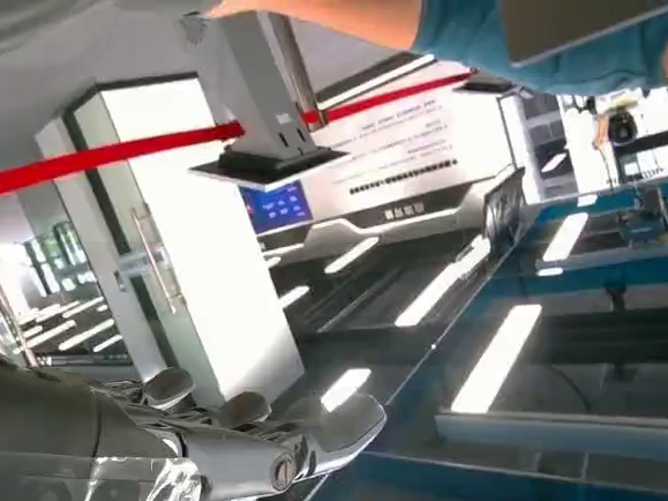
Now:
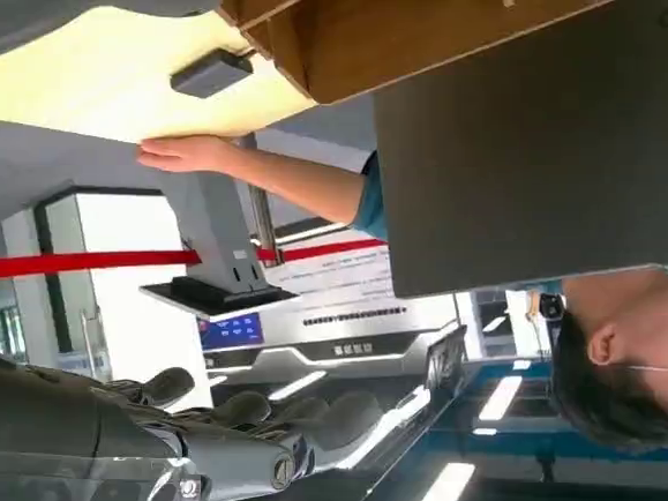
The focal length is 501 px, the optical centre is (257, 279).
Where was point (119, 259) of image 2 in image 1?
[163, 142]
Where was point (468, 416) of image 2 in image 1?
[532, 259]
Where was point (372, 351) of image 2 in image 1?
[423, 210]
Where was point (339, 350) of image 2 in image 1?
[390, 214]
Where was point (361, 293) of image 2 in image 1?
[407, 152]
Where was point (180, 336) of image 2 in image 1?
[231, 221]
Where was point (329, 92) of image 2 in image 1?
out of view
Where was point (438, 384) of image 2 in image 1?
[498, 232]
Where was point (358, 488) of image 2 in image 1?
[424, 343]
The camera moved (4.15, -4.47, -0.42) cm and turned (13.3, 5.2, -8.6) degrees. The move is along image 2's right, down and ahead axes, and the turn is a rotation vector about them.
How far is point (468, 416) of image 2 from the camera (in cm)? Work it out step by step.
Same point in image 1: (532, 259)
Lens distortion: small
Without the rotation = (532, 259) rotated by (-13.3, -5.2, 8.6) degrees = (473, 412)
Disparity in x = 473 - 468 = 5 px, too small to triangulate
Estimated depth ≈ 451.2 cm
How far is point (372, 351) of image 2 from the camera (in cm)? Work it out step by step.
Same point in image 1: (423, 210)
Lens distortion: small
Without the rotation = (423, 210) rotated by (-13.3, -5.2, 8.6) degrees = (373, 348)
Disparity in y = 348 - 351 = -3 px, too small to triangulate
Estimated depth ≈ 671.8 cm
